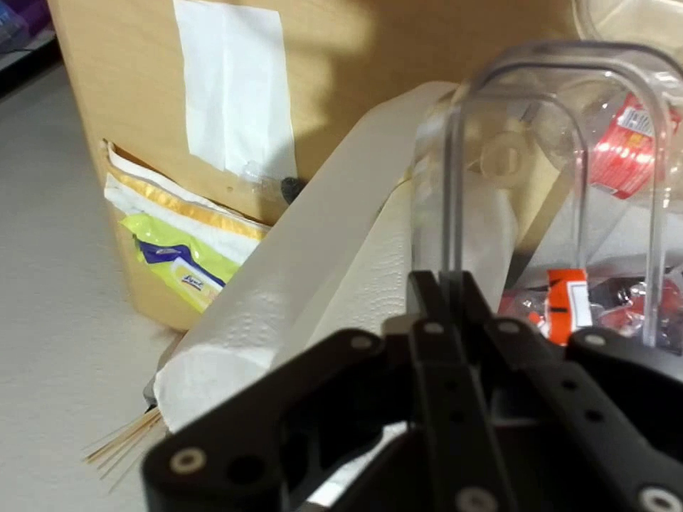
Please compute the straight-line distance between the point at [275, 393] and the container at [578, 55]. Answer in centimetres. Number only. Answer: 14.3
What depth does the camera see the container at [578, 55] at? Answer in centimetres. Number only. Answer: 16.6
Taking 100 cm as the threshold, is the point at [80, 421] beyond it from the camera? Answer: No
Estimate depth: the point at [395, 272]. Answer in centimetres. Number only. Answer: 23.8
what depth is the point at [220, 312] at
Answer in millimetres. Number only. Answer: 239
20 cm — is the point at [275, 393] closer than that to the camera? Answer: Yes
